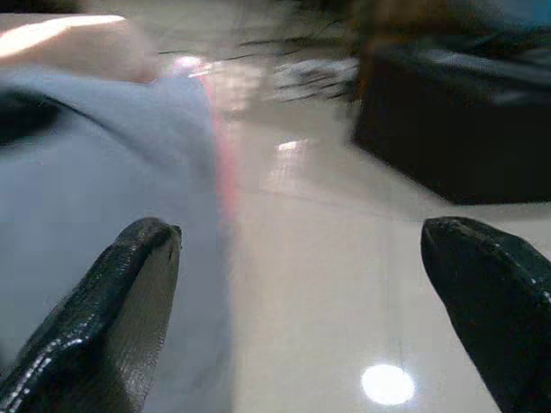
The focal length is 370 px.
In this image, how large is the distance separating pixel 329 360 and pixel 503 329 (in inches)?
24.03

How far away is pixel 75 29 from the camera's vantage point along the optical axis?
57.1 centimetres

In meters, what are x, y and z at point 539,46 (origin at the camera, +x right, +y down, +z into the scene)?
(0.666, -0.404, 0.936)

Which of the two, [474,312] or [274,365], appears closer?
[474,312]

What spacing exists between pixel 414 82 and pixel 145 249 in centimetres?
99.5

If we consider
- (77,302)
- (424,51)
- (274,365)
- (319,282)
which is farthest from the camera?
(424,51)

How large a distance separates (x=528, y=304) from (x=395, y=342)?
67.4cm

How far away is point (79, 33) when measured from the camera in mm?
564

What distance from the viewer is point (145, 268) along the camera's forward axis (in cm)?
7.4

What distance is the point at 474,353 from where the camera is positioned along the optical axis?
8.5cm

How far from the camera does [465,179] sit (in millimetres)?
926

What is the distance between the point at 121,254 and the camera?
76 mm

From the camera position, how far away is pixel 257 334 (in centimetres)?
64.9

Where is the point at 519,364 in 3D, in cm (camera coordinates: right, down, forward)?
(4.5, 2.9, 6.9)

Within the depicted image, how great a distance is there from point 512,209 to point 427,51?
0.47m

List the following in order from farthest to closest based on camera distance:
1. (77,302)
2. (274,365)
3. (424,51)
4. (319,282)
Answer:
(424,51), (319,282), (274,365), (77,302)

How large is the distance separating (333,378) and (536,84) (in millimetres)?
785

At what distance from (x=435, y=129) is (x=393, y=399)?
2.135ft

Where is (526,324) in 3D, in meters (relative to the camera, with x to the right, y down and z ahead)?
(0.044, 0.021, 0.065)

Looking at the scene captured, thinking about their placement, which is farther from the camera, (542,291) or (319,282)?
(319,282)

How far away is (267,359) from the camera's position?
0.62 meters

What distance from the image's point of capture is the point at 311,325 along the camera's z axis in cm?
67.8

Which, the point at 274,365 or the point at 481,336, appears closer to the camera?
the point at 481,336
